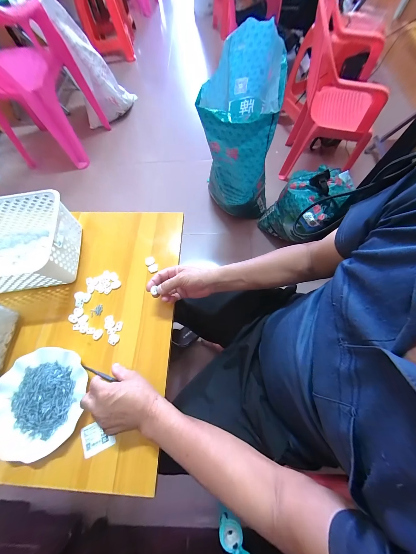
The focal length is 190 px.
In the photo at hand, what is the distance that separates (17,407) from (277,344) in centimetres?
51.4

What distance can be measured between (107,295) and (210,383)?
0.34 m

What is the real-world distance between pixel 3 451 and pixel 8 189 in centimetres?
185.6

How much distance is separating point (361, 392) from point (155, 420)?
290mm

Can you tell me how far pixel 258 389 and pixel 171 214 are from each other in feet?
1.61

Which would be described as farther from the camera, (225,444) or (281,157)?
(281,157)

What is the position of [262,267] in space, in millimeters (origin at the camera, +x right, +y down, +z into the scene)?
(117, -21, 414)

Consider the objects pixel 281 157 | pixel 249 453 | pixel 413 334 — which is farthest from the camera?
pixel 281 157

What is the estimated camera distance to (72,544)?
57.3 cm

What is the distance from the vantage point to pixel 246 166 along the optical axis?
71.1cm

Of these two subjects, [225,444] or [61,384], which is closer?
[225,444]

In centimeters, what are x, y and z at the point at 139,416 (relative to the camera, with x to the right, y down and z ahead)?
(-11.2, 22.7, 31.5)

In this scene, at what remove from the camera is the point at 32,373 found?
39.5 centimetres

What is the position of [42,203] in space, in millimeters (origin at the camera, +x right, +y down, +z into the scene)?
(-403, -179, 473)

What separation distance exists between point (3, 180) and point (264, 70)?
72.61 inches

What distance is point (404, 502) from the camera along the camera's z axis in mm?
145

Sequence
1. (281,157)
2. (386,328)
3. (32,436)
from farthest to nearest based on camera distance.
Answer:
(281,157), (32,436), (386,328)

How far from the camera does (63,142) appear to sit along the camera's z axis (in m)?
1.24

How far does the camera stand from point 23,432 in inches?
14.25

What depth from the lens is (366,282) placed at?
8.72 inches

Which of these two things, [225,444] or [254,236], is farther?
[254,236]

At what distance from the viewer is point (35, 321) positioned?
44.9 centimetres

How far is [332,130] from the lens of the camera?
0.94m
